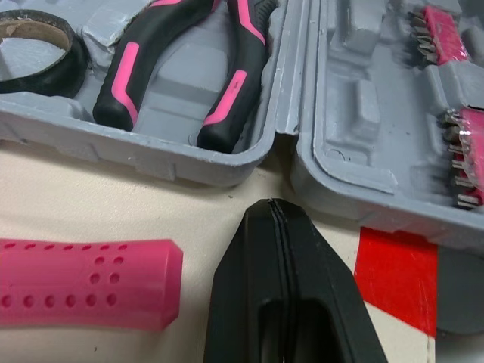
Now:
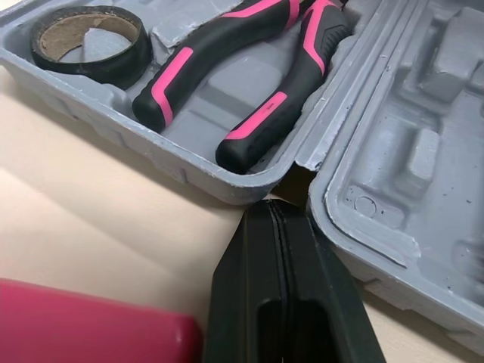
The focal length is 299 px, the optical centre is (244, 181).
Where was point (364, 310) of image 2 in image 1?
on the gripper
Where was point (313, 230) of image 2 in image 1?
on the gripper
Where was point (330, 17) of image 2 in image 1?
out of view
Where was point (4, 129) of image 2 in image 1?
out of view
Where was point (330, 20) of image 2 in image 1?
out of view
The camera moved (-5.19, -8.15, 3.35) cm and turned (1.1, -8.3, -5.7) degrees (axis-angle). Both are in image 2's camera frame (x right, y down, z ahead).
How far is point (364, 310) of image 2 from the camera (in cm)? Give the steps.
Match in image 1: it moves with the camera, so can't triangulate
Estimated depth ≈ 5.8 cm
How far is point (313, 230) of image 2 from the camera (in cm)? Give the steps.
Match in image 1: it moves with the camera, so can't triangulate
Estimated depth ≈ 7.6 cm
